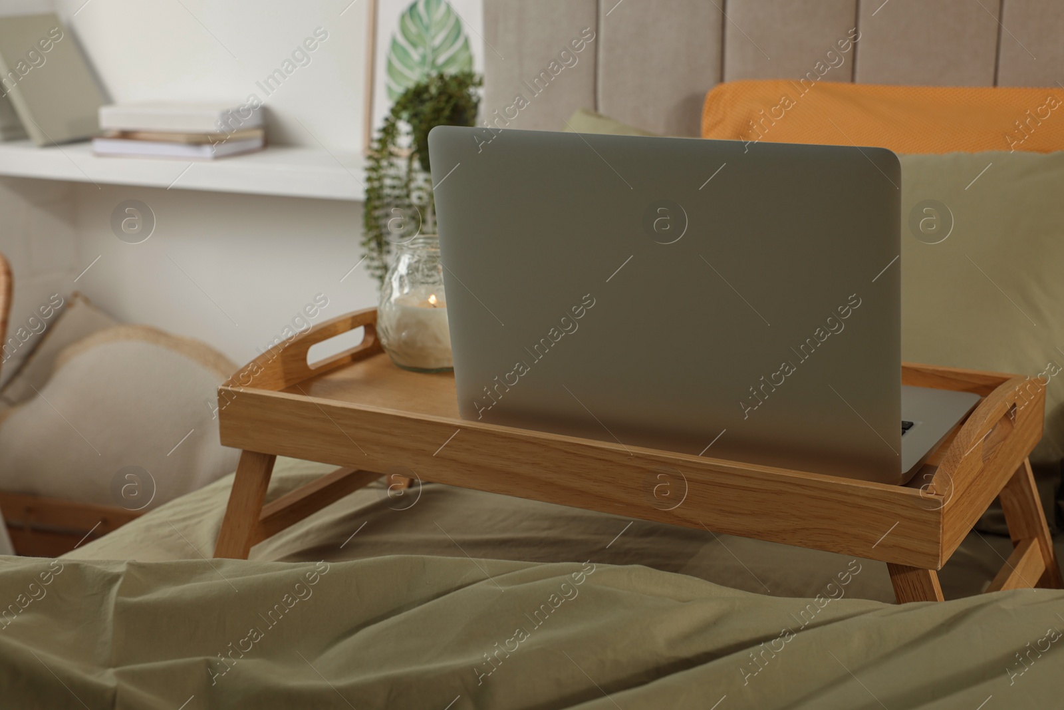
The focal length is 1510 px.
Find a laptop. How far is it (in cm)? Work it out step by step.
Pixel: (684, 297)
Edges: (441, 229), (978, 399)
Span in pixels = √((978 − 441)² + (399 − 229)²) = 563 px
True span ≈ 43.1 cm
Depth = focal length × true span ÷ span in pixels = 1510 × 43.1 ÷ 563 = 115.6 cm
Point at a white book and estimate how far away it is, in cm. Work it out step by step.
Pixel: (173, 147)
Edges: (93, 147), (261, 147)
Span in pixels = 261 − 93 = 168 px
True span ≈ 23.3 cm
Depth = focal length × true span ÷ span in pixels = 1510 × 23.3 ÷ 168 = 209.4 cm
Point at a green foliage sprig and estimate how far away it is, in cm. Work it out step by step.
Pixel: (411, 163)
Edges: (366, 267), (445, 74)
Span in pixels = √((445 − 366)² + (267 − 74)²) = 209 px
True span ≈ 26.8 cm
Depth = focal length × true span ÷ span in pixels = 1510 × 26.8 ÷ 209 = 193.6 cm
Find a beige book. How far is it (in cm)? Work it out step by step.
Pixel: (187, 136)
Edges: (106, 136), (264, 134)
Span in pixels = √((264 − 106)² + (136 − 134)²) = 158 px
True span ≈ 21.5 cm
Depth = focal length × true span ÷ span in pixels = 1510 × 21.5 ÷ 158 = 205.5 cm
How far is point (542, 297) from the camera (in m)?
1.20
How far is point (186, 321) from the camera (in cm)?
237.5
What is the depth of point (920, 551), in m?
1.14
